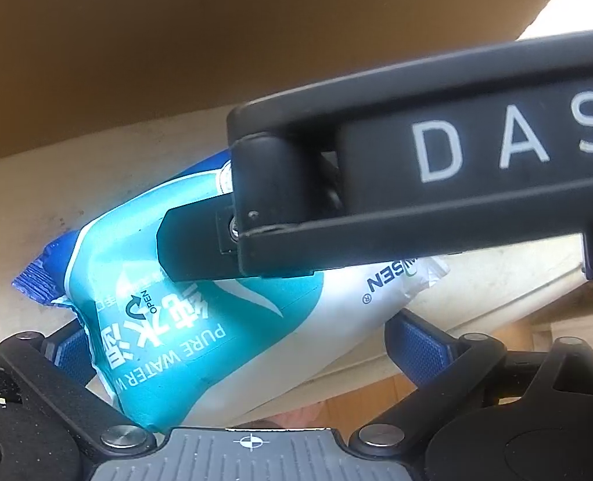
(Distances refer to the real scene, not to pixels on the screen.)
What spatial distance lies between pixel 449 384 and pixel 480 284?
0.390 ft

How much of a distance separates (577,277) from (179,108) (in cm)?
21.7

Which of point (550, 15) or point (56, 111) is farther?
point (550, 15)

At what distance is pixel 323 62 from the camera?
166 millimetres

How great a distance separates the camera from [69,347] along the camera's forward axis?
0.322 feet

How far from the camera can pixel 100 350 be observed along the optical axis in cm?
10.6

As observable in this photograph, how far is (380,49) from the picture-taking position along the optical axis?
16.6 centimetres

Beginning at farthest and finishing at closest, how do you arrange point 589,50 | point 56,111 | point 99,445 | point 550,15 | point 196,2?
point 550,15 → point 56,111 → point 196,2 → point 99,445 → point 589,50

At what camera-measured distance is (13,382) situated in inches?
2.98

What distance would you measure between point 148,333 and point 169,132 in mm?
99

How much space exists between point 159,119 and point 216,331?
0.11 metres

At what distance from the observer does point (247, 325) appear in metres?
0.11

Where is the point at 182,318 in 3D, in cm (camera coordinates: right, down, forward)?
(-2.9, 2.0, 10.7)

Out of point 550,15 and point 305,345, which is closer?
point 305,345

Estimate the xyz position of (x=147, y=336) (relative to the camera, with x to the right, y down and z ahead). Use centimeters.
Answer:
(-3.8, 2.6, 10.6)

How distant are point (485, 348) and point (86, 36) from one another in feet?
0.44

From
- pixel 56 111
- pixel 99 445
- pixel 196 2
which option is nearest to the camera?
pixel 99 445

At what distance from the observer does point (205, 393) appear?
0.11 metres

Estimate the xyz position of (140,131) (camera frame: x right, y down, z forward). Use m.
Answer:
(-0.066, -0.046, 0.171)

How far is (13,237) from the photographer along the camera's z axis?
148 millimetres

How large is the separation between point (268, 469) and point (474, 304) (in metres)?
0.15

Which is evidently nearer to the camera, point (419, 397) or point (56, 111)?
point (419, 397)

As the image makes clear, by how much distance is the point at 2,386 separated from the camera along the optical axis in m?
0.08
